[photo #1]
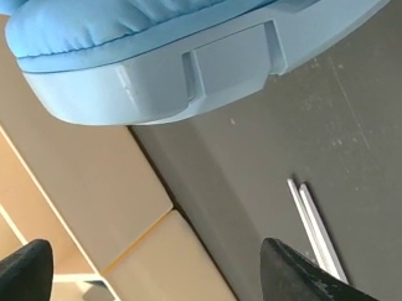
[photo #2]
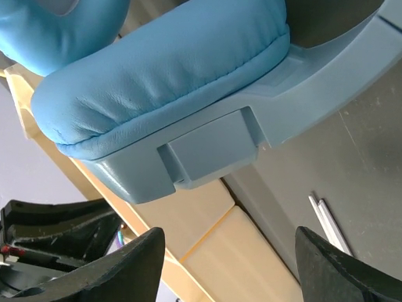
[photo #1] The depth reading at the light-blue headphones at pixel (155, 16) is 13 cm.
